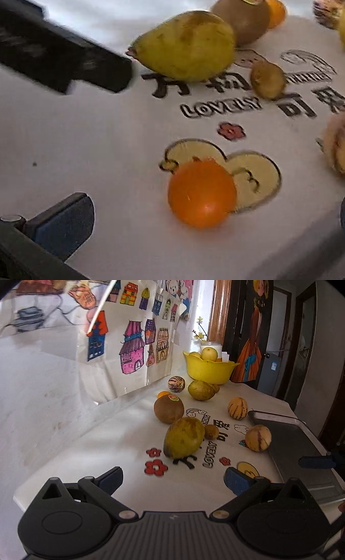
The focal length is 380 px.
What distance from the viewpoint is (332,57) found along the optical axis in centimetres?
37.7

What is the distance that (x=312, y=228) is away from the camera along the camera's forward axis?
19.9 cm

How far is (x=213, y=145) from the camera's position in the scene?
24.0 centimetres

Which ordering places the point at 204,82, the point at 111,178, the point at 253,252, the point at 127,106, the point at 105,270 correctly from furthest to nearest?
1. the point at 204,82
2. the point at 127,106
3. the point at 111,178
4. the point at 253,252
5. the point at 105,270

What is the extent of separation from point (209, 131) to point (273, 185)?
56 millimetres

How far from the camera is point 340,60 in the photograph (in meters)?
0.375

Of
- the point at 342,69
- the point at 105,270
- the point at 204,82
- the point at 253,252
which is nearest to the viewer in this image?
the point at 105,270

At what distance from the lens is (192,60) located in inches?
10.21

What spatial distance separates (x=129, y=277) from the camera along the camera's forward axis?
0.532 feet

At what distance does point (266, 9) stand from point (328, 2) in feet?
0.490

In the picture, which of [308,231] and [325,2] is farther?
[325,2]

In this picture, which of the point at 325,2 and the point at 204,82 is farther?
the point at 325,2

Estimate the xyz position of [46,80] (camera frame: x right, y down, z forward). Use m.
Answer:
(-0.043, -0.019, 0.125)

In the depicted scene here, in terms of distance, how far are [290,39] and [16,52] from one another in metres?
0.336

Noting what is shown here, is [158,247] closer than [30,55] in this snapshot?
No

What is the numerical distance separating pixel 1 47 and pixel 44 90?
0.452 ft

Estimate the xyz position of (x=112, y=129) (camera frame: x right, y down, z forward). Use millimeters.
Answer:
(-37, -6, 235)

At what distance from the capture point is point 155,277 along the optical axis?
0.539 ft

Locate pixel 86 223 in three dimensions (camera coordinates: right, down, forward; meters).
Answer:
(-0.028, 0.027, 0.120)

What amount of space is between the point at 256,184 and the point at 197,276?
0.074m

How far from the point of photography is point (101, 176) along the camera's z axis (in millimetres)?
204

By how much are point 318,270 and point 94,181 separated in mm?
124

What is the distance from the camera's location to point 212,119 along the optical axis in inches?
10.22
